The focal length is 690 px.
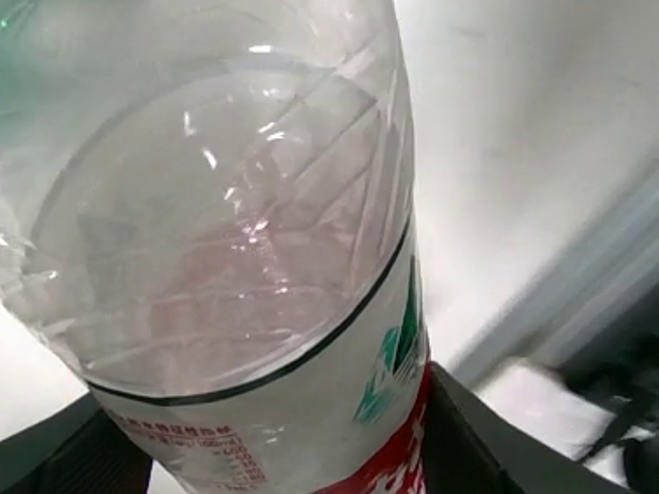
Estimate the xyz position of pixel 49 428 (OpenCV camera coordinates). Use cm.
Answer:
(-4.2, 2.7, 9.9)

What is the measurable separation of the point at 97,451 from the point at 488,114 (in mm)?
216

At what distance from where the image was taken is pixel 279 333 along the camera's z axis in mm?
87

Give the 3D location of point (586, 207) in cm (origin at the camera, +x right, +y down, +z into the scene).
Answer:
(10.7, -1.6, 28.8)

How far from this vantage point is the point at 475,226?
310mm

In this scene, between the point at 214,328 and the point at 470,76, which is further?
the point at 470,76

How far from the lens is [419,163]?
0.977 feet

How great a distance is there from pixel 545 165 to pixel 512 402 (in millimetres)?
146

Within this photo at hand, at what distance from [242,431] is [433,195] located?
0.744 feet

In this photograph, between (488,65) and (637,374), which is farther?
(637,374)

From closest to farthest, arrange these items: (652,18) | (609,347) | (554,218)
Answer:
1. (652,18)
2. (554,218)
3. (609,347)

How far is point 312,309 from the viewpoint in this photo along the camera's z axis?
89 millimetres

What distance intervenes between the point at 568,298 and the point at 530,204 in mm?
57

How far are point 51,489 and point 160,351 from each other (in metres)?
0.022

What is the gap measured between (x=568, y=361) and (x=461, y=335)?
0.180ft

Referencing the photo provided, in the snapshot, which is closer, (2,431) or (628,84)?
(628,84)

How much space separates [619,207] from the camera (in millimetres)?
284

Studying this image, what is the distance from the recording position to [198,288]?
0.091 m

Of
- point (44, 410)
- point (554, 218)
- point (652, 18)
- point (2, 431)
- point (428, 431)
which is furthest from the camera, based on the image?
point (2, 431)

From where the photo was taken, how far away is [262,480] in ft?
0.337

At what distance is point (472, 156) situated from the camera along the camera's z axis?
0.289 meters

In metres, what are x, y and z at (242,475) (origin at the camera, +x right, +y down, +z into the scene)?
(-0.013, 0.034, 0.101)

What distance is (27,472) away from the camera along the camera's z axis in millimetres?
82
